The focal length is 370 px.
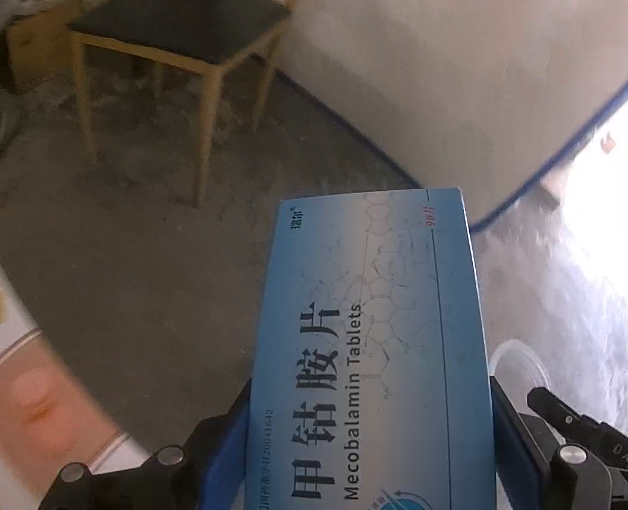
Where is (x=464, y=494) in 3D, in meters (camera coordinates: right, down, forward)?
(0.038, 0.064, 0.076)

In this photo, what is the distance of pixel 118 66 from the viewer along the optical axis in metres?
1.06

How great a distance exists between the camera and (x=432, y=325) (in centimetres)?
10.3

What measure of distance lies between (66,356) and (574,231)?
6.120ft

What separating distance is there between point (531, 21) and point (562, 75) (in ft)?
0.53

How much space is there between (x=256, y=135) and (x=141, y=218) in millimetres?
428

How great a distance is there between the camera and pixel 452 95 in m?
0.89

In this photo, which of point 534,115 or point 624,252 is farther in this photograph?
point 624,252

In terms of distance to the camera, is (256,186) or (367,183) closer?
(256,186)

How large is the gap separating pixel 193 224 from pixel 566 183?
177.7 centimetres

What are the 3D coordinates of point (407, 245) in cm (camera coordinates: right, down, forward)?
(3.1, -0.3, 12.0)

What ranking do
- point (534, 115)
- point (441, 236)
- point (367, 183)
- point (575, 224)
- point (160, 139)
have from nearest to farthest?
point (441, 236) → point (534, 115) → point (160, 139) → point (367, 183) → point (575, 224)

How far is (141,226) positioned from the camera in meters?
0.78

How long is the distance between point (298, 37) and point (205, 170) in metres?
0.67

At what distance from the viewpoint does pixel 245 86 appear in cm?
115.7

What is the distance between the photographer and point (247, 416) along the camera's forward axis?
9.9 cm

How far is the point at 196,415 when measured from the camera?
2.003ft

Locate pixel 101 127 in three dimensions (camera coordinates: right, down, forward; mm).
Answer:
(-639, -384, 901)

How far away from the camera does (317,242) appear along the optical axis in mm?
128

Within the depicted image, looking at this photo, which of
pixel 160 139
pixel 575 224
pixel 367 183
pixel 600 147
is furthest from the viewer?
pixel 600 147

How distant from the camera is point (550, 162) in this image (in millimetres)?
804

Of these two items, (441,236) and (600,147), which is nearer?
(441,236)

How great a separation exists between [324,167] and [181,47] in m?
0.59
